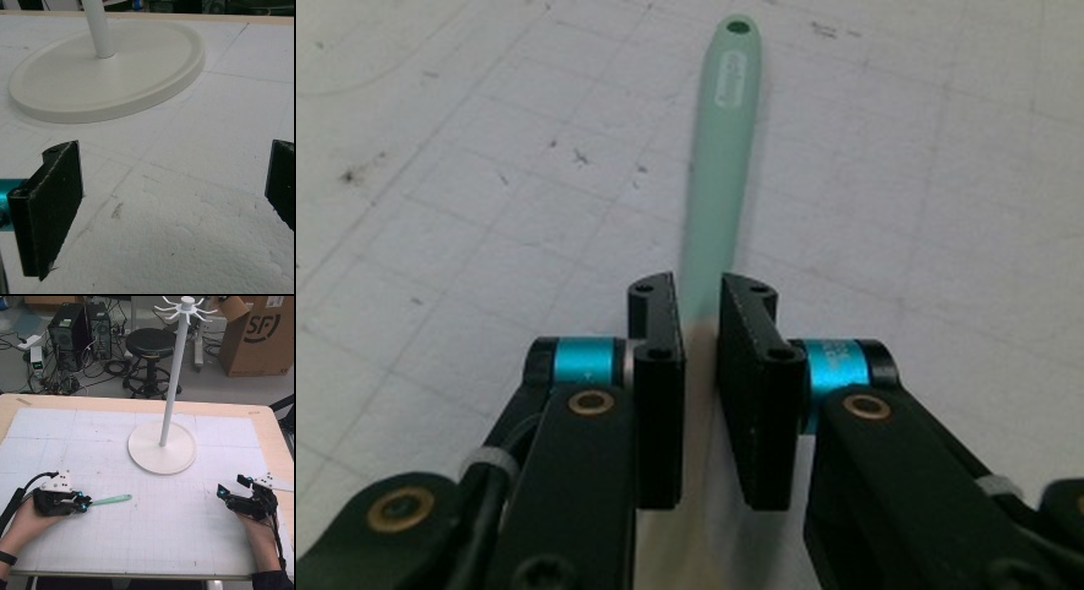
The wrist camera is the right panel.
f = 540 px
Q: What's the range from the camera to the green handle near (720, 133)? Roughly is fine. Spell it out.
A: Six inches.
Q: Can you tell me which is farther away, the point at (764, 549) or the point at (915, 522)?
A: The point at (764, 549).
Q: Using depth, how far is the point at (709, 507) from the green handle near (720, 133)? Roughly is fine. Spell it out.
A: Four inches.
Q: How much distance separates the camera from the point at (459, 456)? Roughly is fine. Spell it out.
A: Four inches.
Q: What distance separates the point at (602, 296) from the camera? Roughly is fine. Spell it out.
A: Five inches.
